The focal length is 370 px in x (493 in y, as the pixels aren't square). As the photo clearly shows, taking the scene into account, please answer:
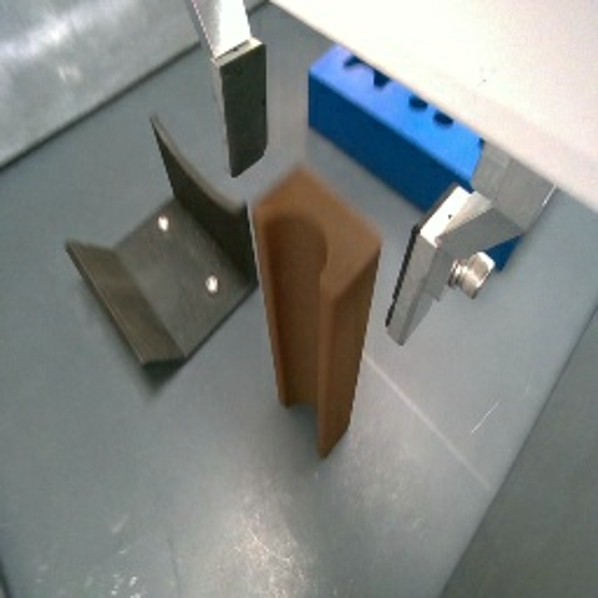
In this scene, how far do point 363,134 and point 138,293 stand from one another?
0.233m

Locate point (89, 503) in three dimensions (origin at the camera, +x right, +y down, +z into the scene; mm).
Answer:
(-137, 103, 246)

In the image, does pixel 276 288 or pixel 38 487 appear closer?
pixel 276 288

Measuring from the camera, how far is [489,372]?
274mm

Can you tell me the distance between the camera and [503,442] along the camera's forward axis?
25.1cm

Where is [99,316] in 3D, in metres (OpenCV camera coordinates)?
(-0.165, 0.010, 0.311)

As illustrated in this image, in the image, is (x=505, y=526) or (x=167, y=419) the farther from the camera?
(x=167, y=419)

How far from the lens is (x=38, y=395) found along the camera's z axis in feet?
0.924

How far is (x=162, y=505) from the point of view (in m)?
0.244

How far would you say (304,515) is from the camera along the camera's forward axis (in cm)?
23.8

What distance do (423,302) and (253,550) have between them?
0.175 meters

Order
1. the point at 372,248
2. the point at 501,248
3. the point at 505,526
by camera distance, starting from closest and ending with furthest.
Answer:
the point at 372,248, the point at 505,526, the point at 501,248

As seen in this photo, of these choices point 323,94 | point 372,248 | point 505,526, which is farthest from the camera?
point 323,94

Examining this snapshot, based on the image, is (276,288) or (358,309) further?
(276,288)

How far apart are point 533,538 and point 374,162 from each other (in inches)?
10.24

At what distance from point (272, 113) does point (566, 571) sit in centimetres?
38.8

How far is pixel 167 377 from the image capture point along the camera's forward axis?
28.4 cm

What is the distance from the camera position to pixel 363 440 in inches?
10.12

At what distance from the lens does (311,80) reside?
367 mm

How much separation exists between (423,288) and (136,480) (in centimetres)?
22.5

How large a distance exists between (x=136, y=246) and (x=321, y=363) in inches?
9.26

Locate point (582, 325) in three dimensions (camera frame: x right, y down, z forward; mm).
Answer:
(231, 15, 287)

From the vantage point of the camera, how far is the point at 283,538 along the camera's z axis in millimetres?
233
